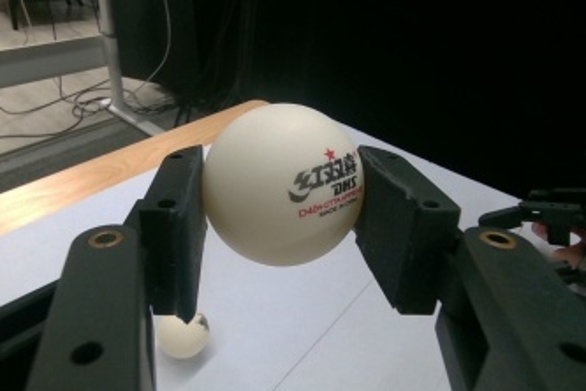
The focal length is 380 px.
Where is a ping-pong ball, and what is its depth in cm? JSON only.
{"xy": [282, 164], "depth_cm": 9.6}
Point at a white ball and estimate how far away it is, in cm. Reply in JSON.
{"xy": [182, 339], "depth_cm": 27.8}
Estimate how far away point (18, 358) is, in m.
0.065
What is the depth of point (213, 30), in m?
1.696
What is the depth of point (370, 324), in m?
0.341
